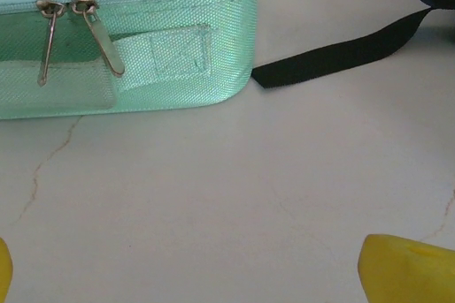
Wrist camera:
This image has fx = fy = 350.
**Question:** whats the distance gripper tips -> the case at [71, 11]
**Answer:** Looks like 12.3 centimetres.

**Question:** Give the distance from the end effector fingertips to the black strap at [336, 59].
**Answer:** roughly 19.2 centimetres

